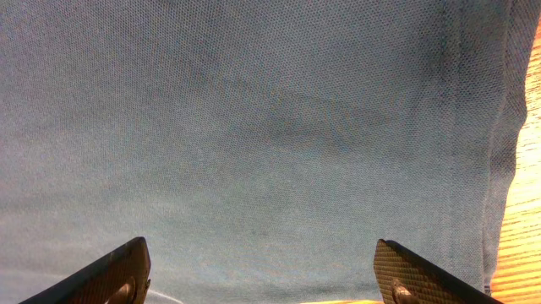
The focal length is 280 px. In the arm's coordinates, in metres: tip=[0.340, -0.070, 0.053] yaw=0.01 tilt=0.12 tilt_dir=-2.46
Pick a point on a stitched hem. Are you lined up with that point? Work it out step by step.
Stitched hem: pixel (499, 127)
Spot straight below the gripper: (280, 158)
Error right in the picture ~ 0.102 m
Error up in the picture ~ 0.024 m
Picture right, in the arm's axes = (cos(yaw), sin(yaw)) = (cos(0.01), sin(0.01)) = (1.000, 0.010)
Picture up, in the arm's axes = (-sin(yaw), cos(yaw)) = (-0.010, 1.000)
Move = error right * picture right + error up * picture up = 0.102 * (1.000, 0.010) + 0.024 * (-0.010, 1.000) = (0.102, 0.025) m
Target = tip + move = (0.340, -0.070) + (0.102, 0.025) = (0.442, -0.045) m
Length of the move = sqrt(0.102**2 + 0.025**2) = 0.105 m
Lined up (within 0.02 m)? 0.105 >= 0.02, so no
